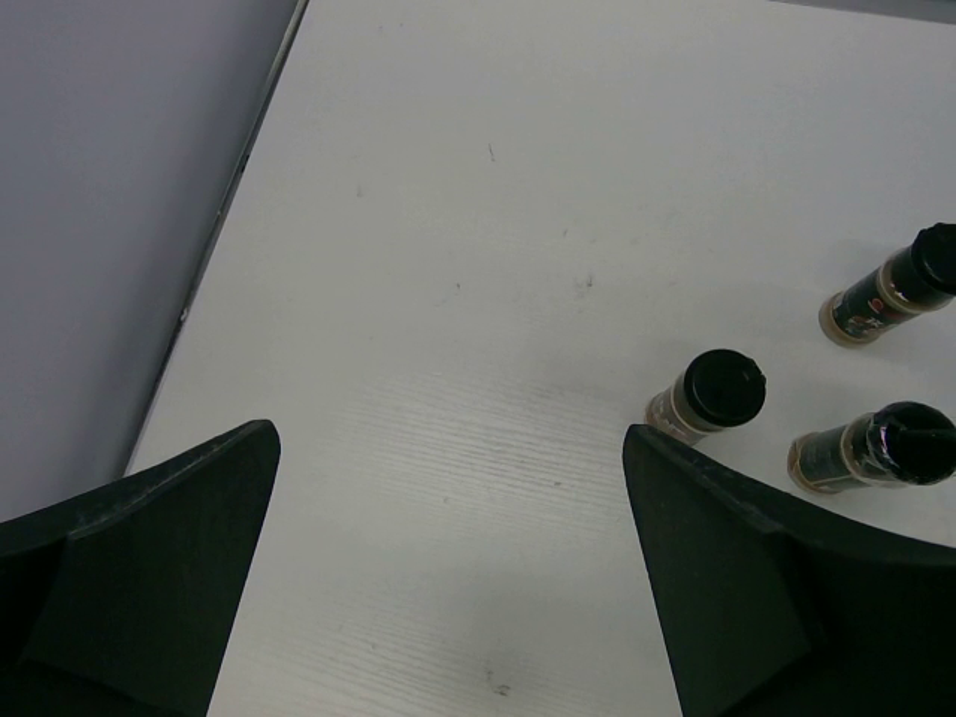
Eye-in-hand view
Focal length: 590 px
Say how far the tool tip is from the bottles at pixel <713, 396>.
19.0 centimetres.
